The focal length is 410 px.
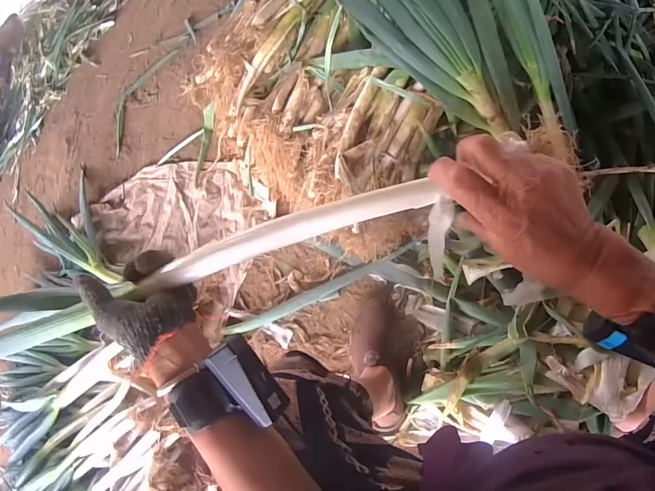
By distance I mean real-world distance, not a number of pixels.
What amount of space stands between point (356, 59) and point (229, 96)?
0.980 ft

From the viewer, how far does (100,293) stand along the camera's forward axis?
319mm

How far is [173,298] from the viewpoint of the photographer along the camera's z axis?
0.329 meters

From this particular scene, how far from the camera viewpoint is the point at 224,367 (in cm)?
28.1

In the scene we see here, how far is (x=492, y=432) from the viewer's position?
57.4 centimetres

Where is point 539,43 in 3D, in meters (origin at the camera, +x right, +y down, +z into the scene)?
(0.301, -0.315, 0.507)

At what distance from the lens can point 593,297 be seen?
0.747ft

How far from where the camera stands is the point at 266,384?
286 mm

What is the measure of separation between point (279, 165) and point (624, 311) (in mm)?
683

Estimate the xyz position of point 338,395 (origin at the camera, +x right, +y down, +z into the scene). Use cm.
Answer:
(0.7, 15.7, 41.5)

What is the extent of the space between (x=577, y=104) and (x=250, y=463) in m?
0.809

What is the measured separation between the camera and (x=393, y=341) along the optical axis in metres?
0.722

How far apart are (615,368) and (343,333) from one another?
1.619ft

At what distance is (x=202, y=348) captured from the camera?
0.308m

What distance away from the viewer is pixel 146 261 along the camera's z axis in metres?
0.330

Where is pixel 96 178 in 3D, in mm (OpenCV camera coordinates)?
(-836, -232, 1285)
